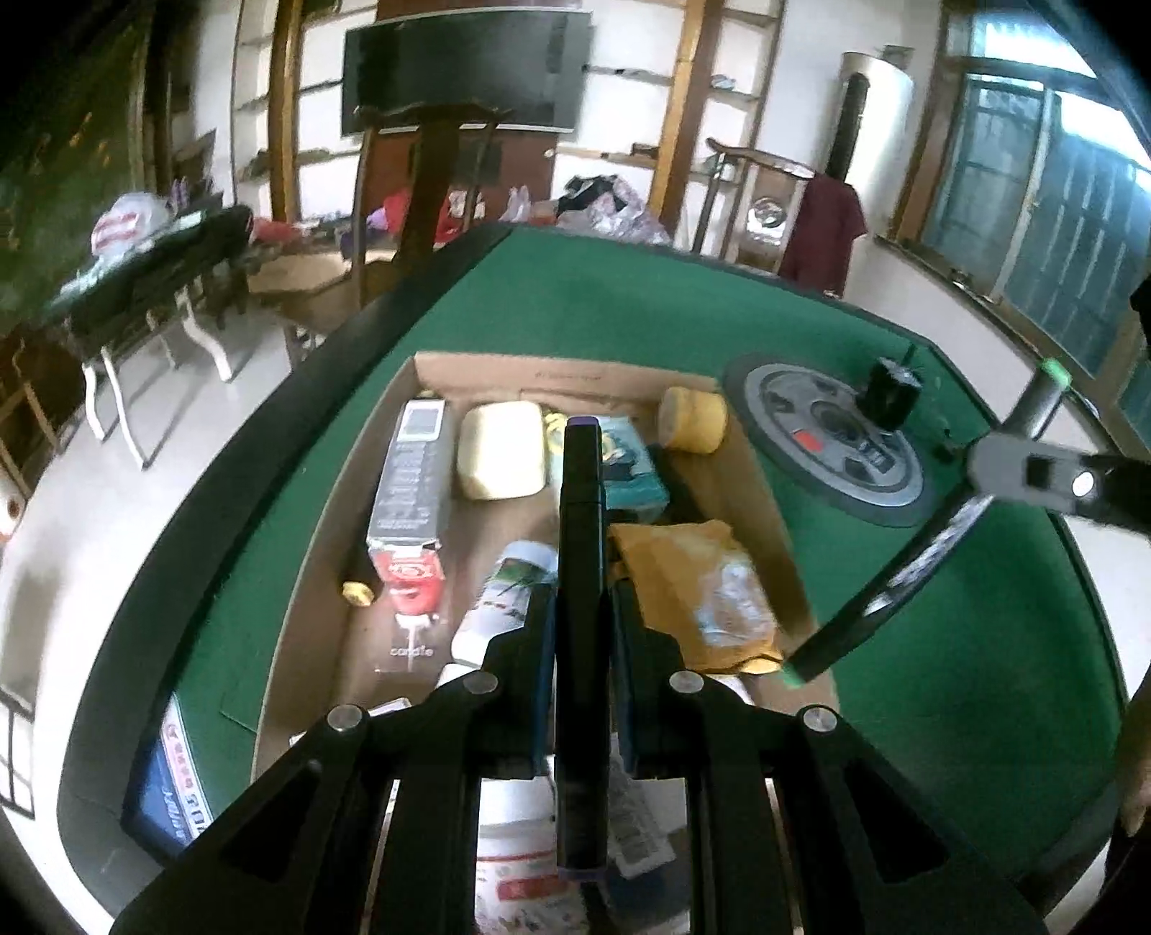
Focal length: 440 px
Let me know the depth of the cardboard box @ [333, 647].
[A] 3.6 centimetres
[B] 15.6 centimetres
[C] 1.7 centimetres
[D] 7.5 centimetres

[B]

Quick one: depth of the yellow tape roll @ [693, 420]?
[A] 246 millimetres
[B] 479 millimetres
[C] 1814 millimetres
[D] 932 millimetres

[A]

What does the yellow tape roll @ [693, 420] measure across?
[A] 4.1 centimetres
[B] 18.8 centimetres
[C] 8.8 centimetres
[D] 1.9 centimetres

[A]

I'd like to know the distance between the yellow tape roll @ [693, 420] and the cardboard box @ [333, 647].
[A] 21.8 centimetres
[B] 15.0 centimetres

[A]

